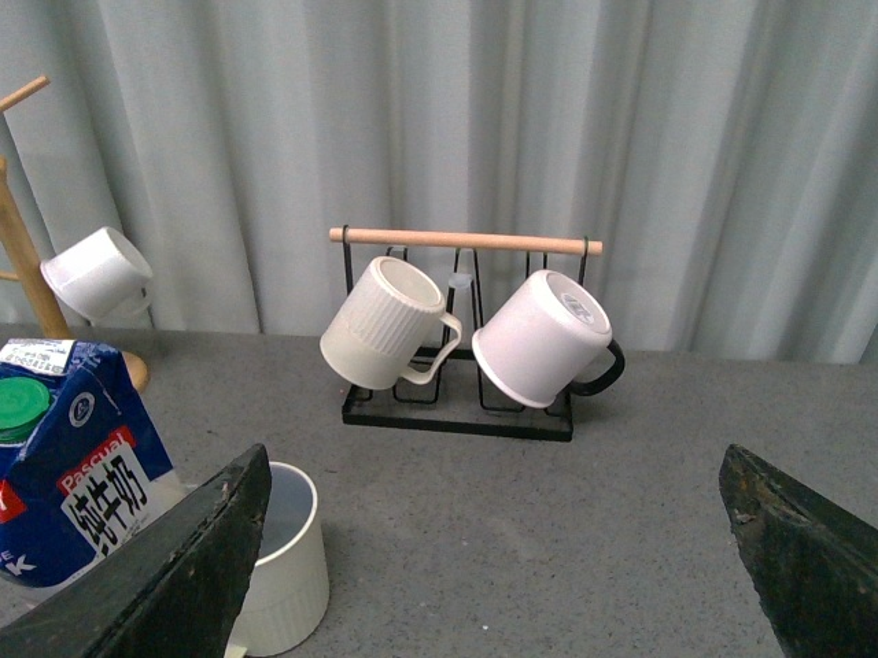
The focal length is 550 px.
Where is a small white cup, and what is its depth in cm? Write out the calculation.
Location: (102, 277)
Opposite edges: (79, 242), (121, 314)
Size in pixels = √((121 − 79)² + (314 − 242)²) = 83 px
Real size ≈ 8.0 cm
Depth = focal length × real size ÷ size in pixels = 550 × 8.0 ÷ 83 = 53.0 cm
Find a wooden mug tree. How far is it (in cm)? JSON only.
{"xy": [17, 240], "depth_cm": 49.4}
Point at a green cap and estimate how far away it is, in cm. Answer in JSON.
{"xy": [22, 394], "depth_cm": 20.9}
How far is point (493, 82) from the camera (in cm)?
55.1
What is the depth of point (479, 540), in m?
0.421
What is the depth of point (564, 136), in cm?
56.4
